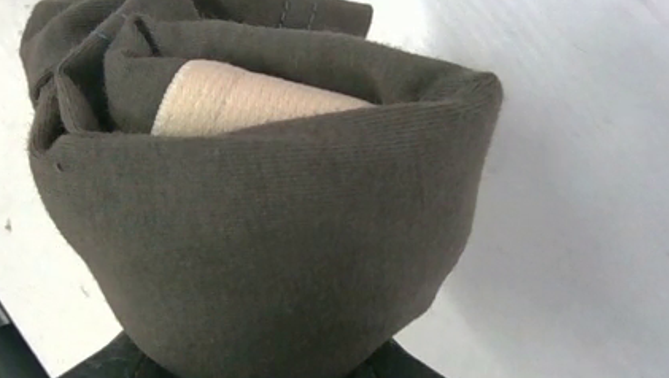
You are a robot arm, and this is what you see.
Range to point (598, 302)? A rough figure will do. 8 inches
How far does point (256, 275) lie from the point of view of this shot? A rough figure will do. 3 inches
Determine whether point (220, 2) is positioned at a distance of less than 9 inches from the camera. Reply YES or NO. YES
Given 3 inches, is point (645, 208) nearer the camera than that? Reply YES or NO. NO
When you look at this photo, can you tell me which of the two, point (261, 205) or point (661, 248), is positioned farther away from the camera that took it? Point (661, 248)
